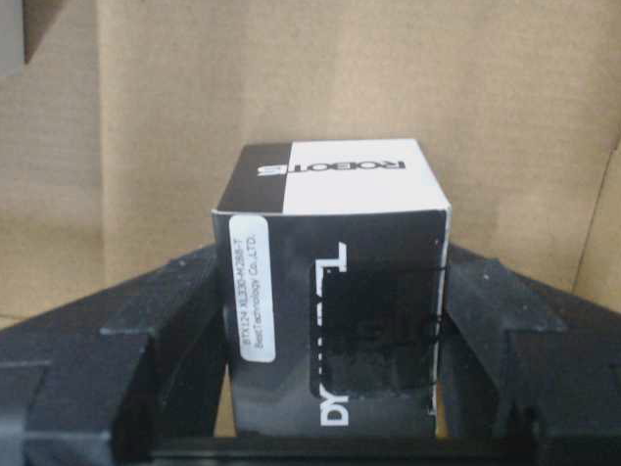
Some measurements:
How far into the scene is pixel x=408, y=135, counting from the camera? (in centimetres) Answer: 17.0 cm
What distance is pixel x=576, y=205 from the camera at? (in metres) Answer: 0.177 m
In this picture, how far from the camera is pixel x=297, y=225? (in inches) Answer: 4.8 in
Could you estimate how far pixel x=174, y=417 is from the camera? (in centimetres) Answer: 11.5 cm
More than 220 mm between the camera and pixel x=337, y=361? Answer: No
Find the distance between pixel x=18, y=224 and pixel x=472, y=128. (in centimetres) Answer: 13.1 cm
